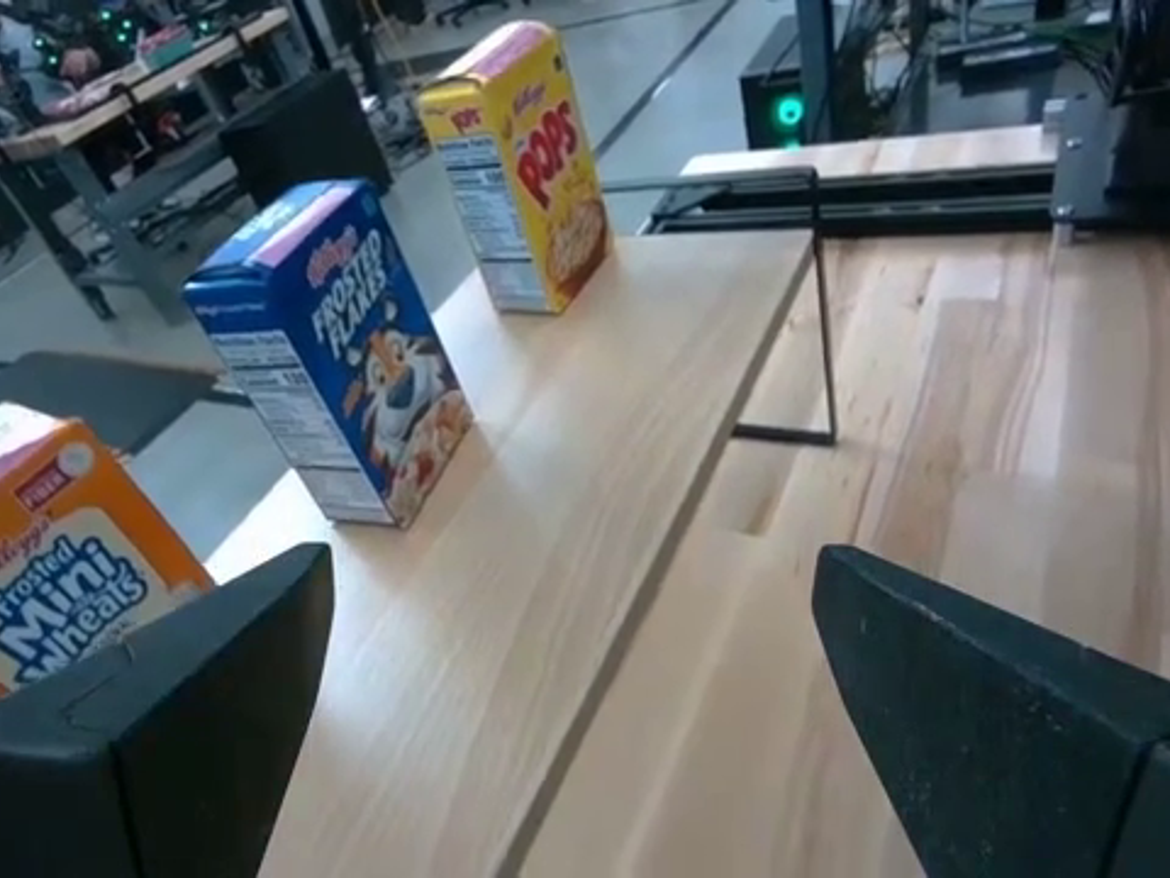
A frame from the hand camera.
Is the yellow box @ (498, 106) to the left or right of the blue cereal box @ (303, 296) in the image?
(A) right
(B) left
(A) right
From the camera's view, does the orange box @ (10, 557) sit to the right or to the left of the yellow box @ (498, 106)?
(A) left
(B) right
(A) left
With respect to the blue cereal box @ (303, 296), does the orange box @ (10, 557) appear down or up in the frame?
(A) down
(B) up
(A) down
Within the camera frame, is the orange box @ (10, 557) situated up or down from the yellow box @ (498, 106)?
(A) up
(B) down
(B) down
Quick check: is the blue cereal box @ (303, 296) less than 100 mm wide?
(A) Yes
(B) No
(A) Yes
